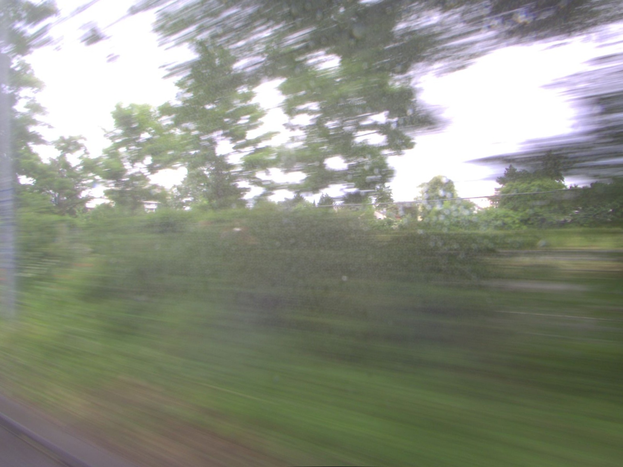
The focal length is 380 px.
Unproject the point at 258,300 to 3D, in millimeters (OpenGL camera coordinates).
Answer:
(-525, -640, -3833)

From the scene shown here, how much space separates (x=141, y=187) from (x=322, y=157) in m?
13.4

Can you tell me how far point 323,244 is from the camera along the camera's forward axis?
4.18 m

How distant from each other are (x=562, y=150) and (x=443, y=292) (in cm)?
128

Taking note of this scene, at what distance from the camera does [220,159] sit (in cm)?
1892

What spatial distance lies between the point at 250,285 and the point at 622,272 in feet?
9.34

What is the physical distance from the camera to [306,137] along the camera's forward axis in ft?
13.7

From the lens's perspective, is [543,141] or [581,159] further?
[581,159]

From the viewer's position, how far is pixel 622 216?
2.32m

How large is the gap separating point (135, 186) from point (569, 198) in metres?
24.6

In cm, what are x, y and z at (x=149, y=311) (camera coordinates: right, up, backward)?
(-199, -93, -482)

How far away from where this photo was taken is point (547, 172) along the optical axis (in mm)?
2177

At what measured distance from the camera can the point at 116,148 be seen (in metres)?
21.7

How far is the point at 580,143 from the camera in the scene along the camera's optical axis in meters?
2.60

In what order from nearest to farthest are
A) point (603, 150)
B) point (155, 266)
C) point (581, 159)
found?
point (581, 159)
point (603, 150)
point (155, 266)

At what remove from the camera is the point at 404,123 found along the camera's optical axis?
274 cm

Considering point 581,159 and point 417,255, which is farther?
point 417,255

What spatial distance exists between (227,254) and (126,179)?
66.7ft

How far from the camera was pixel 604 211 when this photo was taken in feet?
7.77

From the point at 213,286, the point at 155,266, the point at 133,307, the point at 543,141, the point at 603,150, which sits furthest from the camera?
the point at 155,266

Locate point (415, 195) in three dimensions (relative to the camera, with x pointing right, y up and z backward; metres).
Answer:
(0.94, 0.33, -3.41)

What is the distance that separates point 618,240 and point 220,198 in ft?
59.9
